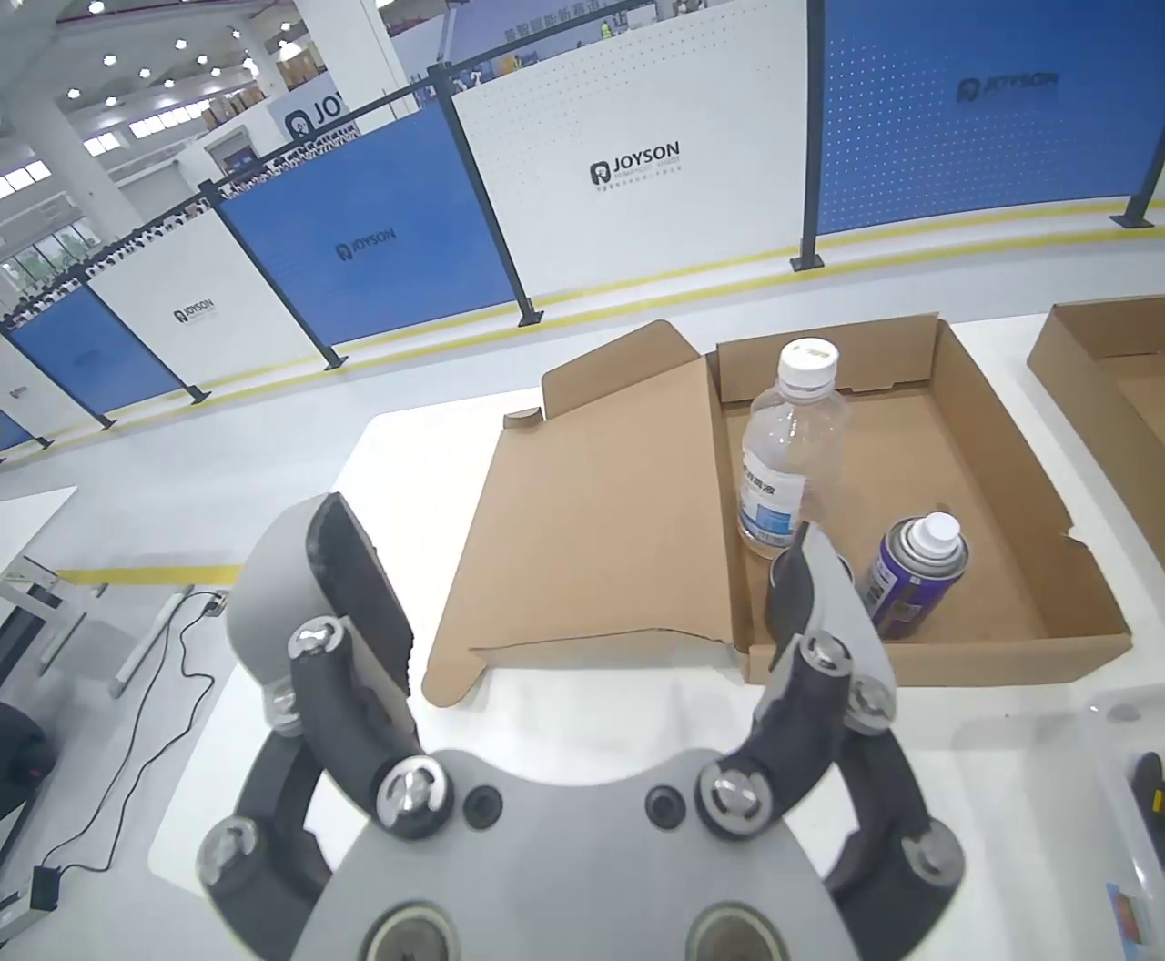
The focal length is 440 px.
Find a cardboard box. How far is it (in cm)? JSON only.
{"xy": [604, 551], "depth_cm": 36.7}
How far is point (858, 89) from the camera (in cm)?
156.5
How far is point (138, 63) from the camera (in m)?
2.802
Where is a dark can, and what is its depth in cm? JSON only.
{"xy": [924, 555], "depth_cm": 23.3}
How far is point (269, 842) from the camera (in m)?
0.064
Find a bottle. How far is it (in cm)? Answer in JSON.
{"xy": [795, 431], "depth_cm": 25.7}
